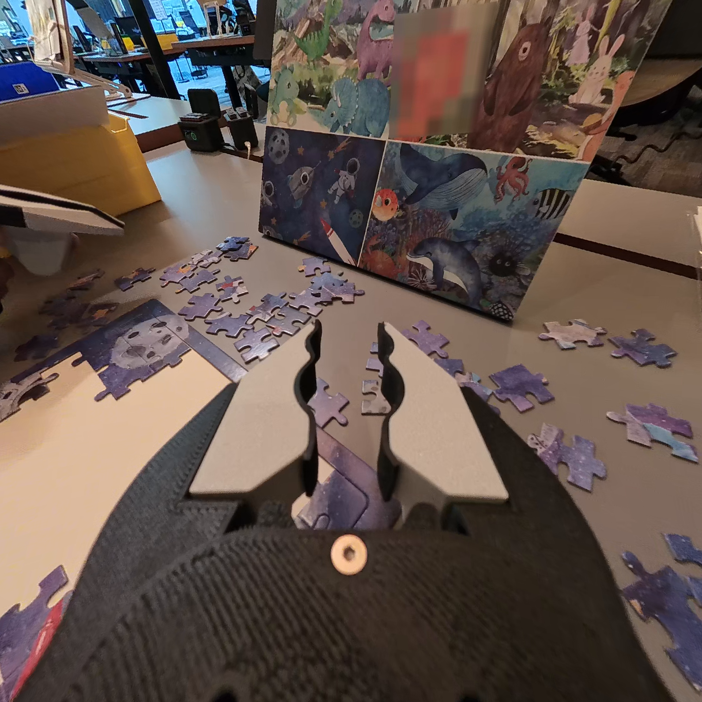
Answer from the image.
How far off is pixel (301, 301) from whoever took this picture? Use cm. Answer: 27.8 centimetres
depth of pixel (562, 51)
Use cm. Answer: 18.2 centimetres
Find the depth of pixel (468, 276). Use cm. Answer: 24.5 centimetres
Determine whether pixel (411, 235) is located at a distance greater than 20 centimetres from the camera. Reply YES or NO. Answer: YES
